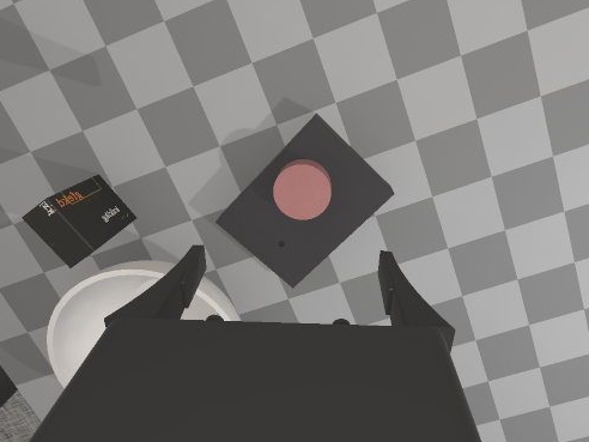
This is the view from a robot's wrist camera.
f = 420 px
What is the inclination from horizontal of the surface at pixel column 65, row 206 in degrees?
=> 90 deg
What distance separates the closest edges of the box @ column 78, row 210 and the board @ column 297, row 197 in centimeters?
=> 6.1 centimeters
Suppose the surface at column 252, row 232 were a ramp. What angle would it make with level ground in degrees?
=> 0 deg
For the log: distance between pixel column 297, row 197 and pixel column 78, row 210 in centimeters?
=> 13.1 centimeters
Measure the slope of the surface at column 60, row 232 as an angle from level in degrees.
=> 0 deg
